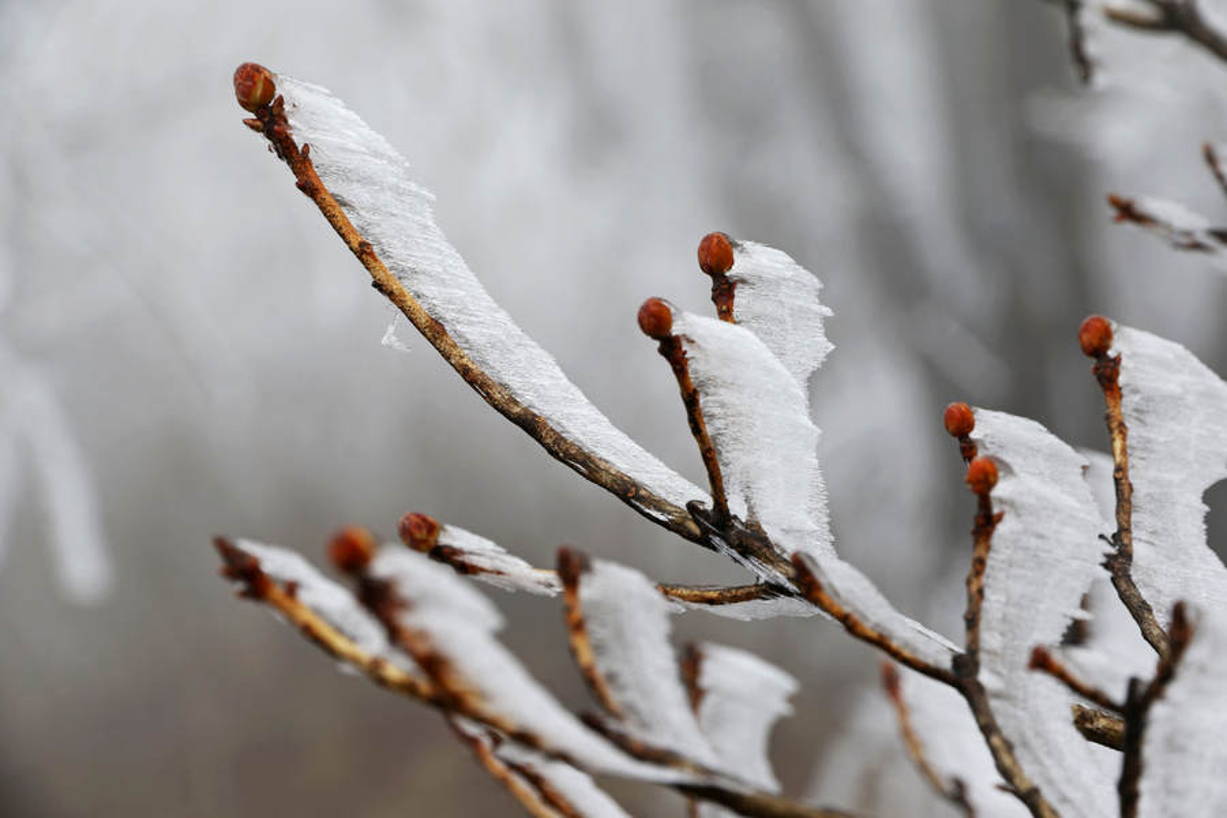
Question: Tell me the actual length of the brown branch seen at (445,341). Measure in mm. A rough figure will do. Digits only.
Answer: 101

